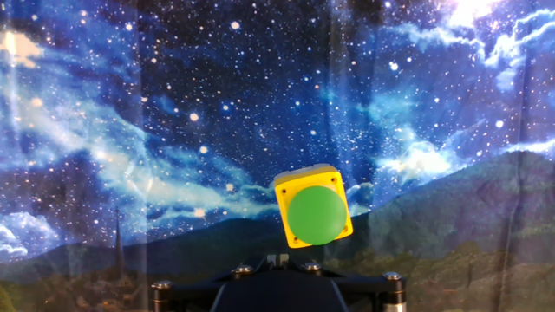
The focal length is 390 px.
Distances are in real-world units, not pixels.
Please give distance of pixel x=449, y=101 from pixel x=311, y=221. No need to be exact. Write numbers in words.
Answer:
twenty-two centimetres
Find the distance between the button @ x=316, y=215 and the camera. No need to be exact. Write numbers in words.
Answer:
thirty-seven centimetres
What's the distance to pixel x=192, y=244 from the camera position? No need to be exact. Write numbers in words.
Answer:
forty-six centimetres
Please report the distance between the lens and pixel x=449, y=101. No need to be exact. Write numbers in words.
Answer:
forty-four centimetres
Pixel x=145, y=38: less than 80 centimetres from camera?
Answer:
yes
